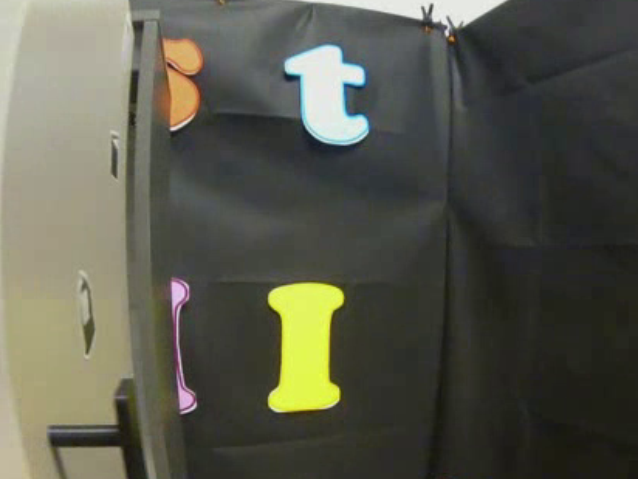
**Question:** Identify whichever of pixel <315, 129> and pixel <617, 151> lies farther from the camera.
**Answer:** Pixel <315, 129>

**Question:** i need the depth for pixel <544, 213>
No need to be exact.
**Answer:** 35 inches

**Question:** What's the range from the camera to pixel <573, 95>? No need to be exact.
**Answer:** 33 inches

